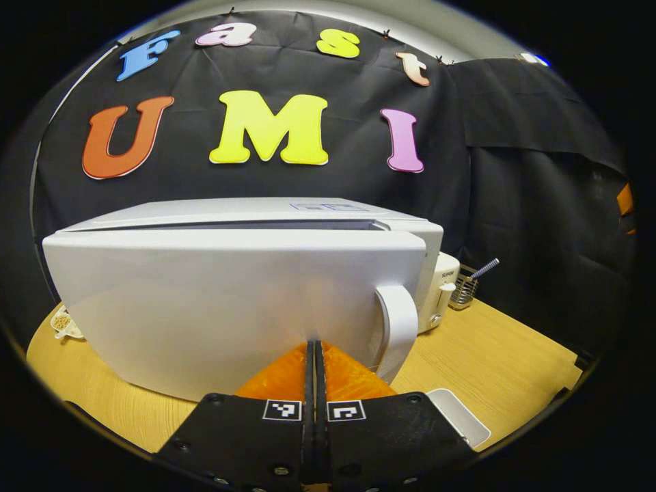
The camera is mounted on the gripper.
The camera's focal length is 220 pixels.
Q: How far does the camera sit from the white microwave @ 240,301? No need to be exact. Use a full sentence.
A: Looking through the camera, the white microwave @ 240,301 is about 12 centimeters away.
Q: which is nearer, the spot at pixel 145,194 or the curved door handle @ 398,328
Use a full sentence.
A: Between the curved door handle @ 398,328 and the spot at pixel 145,194, the nearer to the camera turns out to be the curved door handle @ 398,328.
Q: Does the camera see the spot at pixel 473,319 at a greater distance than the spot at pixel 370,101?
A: No.
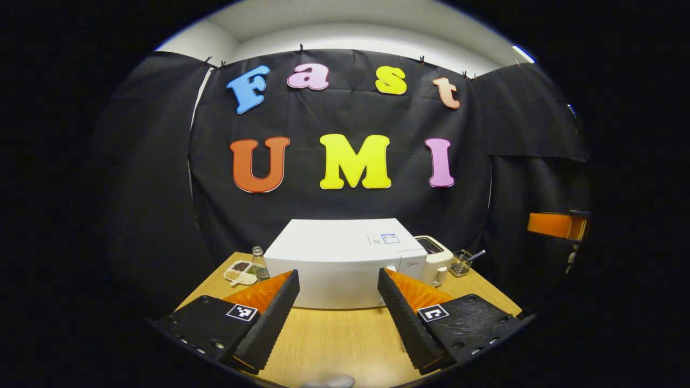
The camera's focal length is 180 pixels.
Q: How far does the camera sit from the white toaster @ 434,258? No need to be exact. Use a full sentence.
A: Looking through the camera, the white toaster @ 434,258 is about 48 centimeters away.
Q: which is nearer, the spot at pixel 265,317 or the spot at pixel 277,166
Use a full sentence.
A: Between the spot at pixel 277,166 and the spot at pixel 265,317, the nearer to the camera turns out to be the spot at pixel 265,317.
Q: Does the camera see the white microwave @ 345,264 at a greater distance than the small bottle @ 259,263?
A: No.
